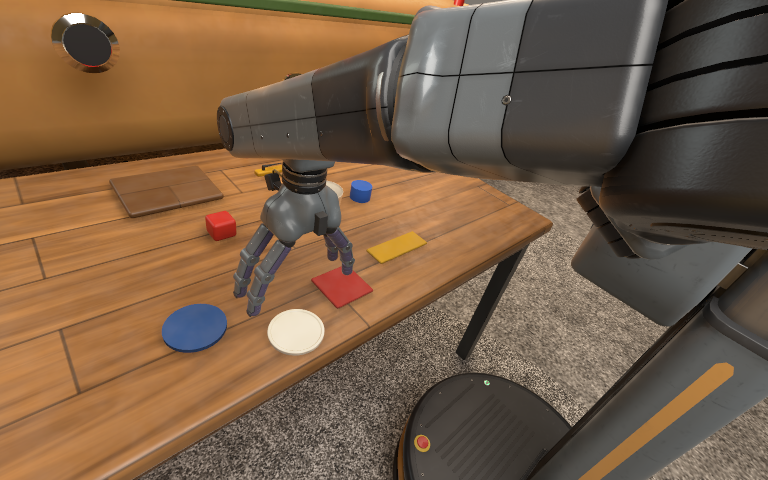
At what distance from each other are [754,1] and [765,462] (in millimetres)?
2276

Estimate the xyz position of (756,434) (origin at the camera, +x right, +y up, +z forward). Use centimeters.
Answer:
(163.6, -85.4, 163.9)

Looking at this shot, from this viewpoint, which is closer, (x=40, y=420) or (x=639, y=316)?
(x=40, y=420)

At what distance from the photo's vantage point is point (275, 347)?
26.07 inches

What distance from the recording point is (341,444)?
1279 millimetres

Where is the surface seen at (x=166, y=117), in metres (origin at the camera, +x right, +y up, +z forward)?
(-0.882, 0.496, 1.513)

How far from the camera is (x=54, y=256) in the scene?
73.8 centimetres

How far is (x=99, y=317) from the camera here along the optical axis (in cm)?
65.0

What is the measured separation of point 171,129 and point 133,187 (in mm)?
758

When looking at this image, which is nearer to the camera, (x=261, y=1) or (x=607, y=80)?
(x=607, y=80)

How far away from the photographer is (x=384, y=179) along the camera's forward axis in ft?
4.152

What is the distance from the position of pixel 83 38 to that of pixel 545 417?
1755 mm

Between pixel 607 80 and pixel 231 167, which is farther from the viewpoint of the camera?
pixel 231 167

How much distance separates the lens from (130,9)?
1.313 metres

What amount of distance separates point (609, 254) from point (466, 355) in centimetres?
116.9

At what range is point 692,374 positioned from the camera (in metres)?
0.555

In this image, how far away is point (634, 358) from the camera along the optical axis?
186.9cm

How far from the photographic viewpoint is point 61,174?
952 mm

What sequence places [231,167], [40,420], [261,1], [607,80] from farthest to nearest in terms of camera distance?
[261,1]
[231,167]
[40,420]
[607,80]

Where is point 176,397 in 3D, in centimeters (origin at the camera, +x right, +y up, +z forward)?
(-31.5, -23.9, 56.7)

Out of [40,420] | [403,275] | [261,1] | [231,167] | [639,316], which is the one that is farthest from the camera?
[639,316]

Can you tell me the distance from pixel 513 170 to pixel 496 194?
122.1cm

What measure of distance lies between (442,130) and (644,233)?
0.885 ft
